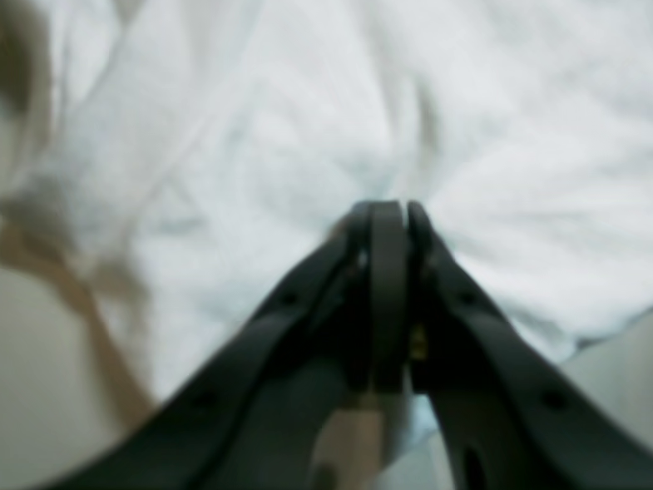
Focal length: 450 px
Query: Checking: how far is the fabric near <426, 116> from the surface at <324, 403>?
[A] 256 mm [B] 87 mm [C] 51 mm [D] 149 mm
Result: B
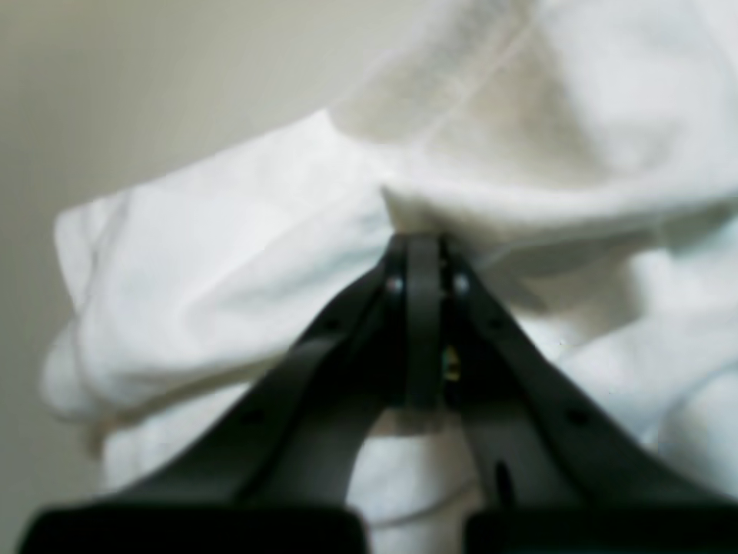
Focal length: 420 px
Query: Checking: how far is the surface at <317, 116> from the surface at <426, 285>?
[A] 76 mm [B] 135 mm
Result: A
